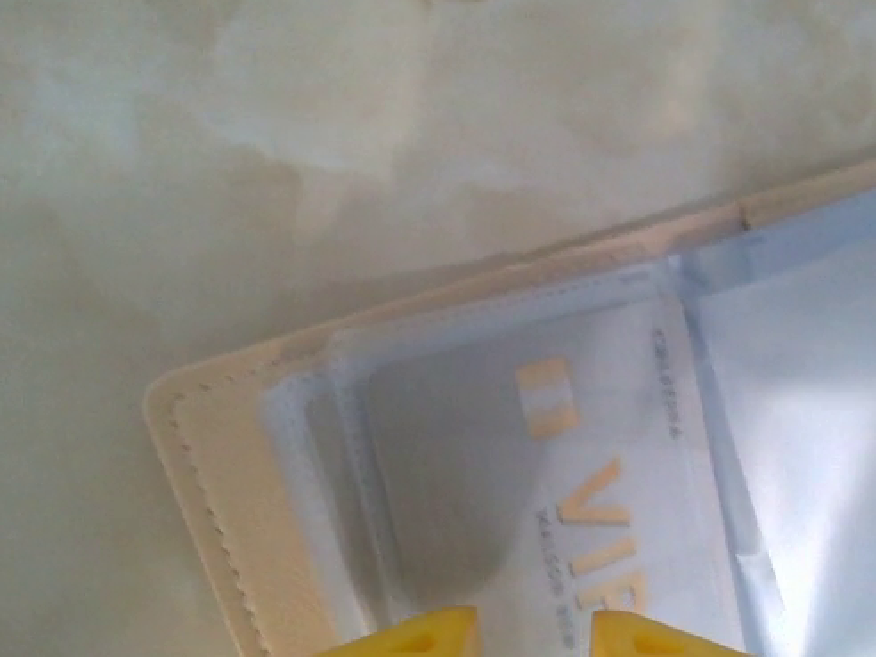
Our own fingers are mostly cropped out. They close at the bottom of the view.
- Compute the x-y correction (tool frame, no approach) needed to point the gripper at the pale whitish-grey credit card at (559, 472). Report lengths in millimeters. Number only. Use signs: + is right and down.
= (4, -12)
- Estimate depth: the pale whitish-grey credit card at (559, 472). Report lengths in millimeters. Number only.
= 109
